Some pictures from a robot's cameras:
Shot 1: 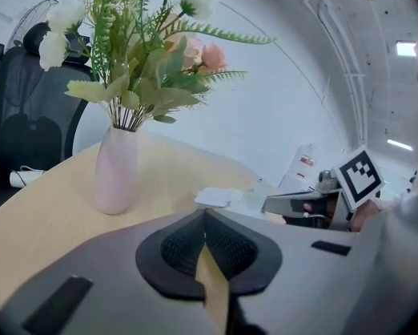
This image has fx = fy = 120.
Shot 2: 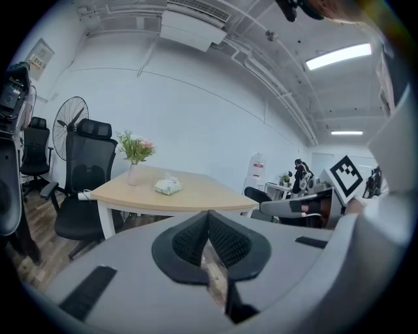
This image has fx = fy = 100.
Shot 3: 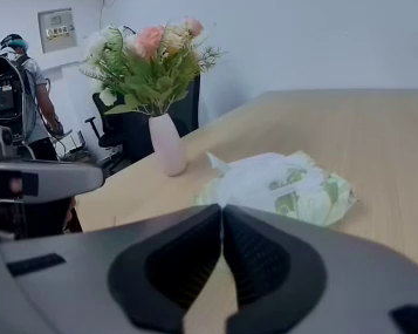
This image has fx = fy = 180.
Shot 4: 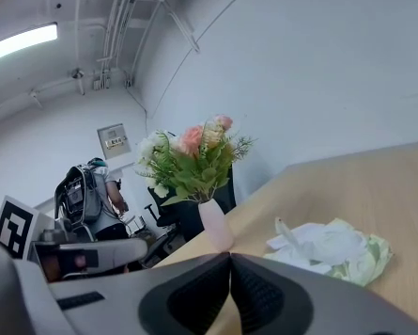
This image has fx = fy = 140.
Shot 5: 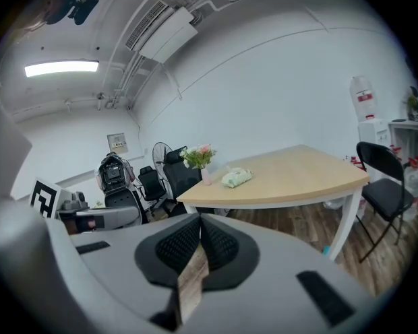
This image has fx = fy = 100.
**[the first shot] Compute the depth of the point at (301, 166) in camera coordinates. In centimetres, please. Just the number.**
148.7

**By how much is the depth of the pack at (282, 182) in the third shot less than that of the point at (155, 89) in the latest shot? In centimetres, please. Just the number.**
166.8

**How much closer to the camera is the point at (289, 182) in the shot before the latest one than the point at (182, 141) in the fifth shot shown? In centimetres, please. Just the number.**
130.1

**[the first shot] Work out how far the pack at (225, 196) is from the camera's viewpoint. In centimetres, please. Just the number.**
23.9

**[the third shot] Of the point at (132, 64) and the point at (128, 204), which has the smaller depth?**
point at (132, 64)

